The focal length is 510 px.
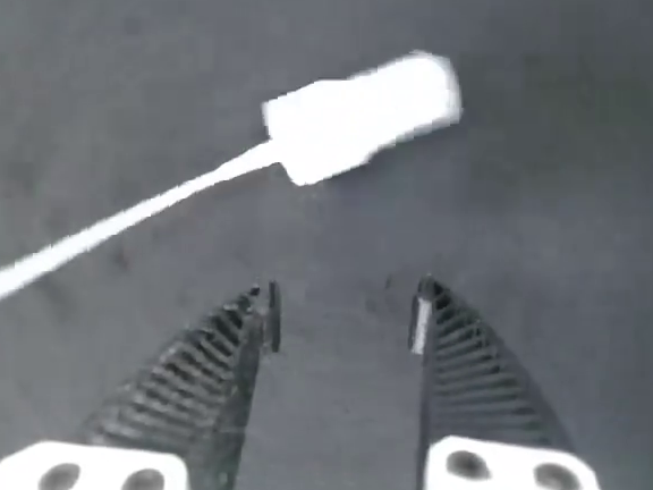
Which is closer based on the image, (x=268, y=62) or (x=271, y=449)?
(x=268, y=62)

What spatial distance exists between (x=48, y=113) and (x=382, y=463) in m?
0.157

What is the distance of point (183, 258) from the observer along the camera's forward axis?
161mm

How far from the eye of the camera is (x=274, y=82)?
0.460ft

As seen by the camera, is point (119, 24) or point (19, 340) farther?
point (19, 340)

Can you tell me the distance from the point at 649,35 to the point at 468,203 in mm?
61

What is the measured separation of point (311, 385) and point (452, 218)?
7.3 centimetres

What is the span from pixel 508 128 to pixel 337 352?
86mm

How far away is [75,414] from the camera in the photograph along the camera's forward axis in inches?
7.30

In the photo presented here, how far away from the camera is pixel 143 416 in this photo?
0.090 metres

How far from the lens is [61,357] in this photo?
177 millimetres

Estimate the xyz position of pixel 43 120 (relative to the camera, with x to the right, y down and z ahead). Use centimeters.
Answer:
(-8.3, -3.7, 14.9)

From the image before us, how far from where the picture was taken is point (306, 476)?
188mm

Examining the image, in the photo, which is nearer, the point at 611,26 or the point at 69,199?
the point at 611,26

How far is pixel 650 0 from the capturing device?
128 mm

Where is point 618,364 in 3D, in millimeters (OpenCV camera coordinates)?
(91, 37, 164)

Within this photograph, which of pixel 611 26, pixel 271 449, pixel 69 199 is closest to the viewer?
pixel 611 26

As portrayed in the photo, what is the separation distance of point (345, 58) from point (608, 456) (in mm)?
156

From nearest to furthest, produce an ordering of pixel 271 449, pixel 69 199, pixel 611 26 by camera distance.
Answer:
1. pixel 611 26
2. pixel 69 199
3. pixel 271 449

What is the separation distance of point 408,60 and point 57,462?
0.384 ft

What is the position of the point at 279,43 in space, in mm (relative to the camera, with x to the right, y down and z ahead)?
(-13, -54, 137)

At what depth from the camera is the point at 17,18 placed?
13.9 centimetres

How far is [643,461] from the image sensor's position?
17.7cm
